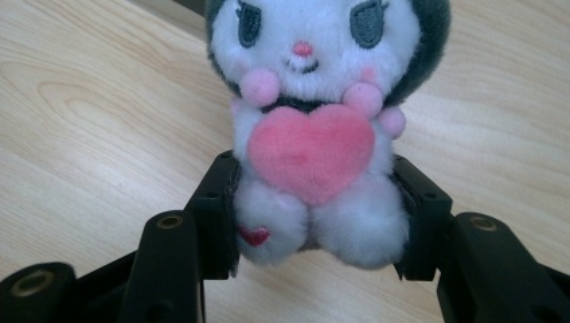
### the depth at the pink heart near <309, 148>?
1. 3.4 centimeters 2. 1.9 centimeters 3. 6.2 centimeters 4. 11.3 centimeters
3.

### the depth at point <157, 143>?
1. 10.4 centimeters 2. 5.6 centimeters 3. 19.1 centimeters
3.

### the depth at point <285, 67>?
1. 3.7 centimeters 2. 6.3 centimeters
2.

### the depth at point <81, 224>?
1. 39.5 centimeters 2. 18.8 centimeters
2.

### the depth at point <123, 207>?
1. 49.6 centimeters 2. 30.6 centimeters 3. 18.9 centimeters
3.

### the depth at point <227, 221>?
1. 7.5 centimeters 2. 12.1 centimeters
1.

